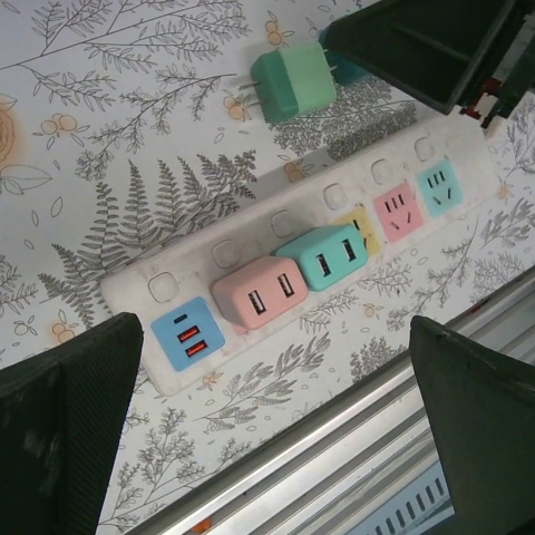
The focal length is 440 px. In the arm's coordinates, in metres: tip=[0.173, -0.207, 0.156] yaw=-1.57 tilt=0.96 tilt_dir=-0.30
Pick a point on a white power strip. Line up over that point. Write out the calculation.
White power strip: at (181, 273)
Where the gripper would land: (198, 305)
Offset right in the picture: about -0.010 m
Offset up in the picture: about 0.018 m
Picture right, in the arm's axes = (cos(yaw), sin(yaw)) = (cos(-1.57), sin(-1.57)) = (0.001, -1.000)
Picture up, in the arm's axes = (-sin(yaw), cos(yaw)) = (1.000, 0.001)
Move = offset right * picture right + offset up * picture up = -0.010 * (0.001, -1.000) + 0.018 * (1.000, 0.001) = (0.018, 0.010) m
Target = tip + move = (0.173, -0.207) + (0.018, 0.010) = (0.191, -0.197) m
Distance to move = sqrt(0.018^2 + 0.010^2) = 0.021 m
Lined up before moving (within 0.02 m)? 0.021 >= 0.02, so no
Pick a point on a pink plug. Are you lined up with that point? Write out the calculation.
Pink plug: at (255, 294)
Where the gripper would land: (198, 305)
Offset right in the picture: about 0.020 m
Offset up in the picture: about 0.007 m
Picture right, in the arm's axes = (cos(yaw), sin(yaw)) = (cos(-1.57), sin(-1.57)) = (0.001, -1.000)
Picture up, in the arm's axes = (-sin(yaw), cos(yaw)) = (1.000, 0.001)
Move = offset right * picture right + offset up * picture up = 0.020 * (0.001, -1.000) + 0.007 * (1.000, 0.001) = (0.007, -0.020) m
Target = tip + move = (0.173, -0.207) + (0.007, -0.020) = (0.180, -0.227) m
Distance to move = sqrt(0.007^2 + (-0.020)^2) = 0.021 m
Lined up (within 0.02 m)? 0.021 >= 0.02, so no
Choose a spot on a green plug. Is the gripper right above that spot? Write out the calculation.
Green plug: at (292, 75)
Where the gripper would land: (198, 305)
Offset right in the picture: about 0.059 m
Offset up in the picture: about 0.145 m
Picture right, in the arm's axes = (cos(yaw), sin(yaw)) = (cos(-1.57), sin(-1.57)) = (0.001, -1.000)
Picture up, in the arm's axes = (-sin(yaw), cos(yaw)) = (1.000, 0.001)
Move = offset right * picture right + offset up * picture up = 0.059 * (0.001, -1.000) + 0.145 * (1.000, 0.001) = (0.145, -0.059) m
Target = tip + move = (0.173, -0.207) + (0.145, -0.059) = (0.318, -0.266) m
Distance to move = sqrt(0.145^2 + (-0.059)^2) = 0.157 m
Lined up (within 0.02 m)? 0.157 >= 0.02, so no
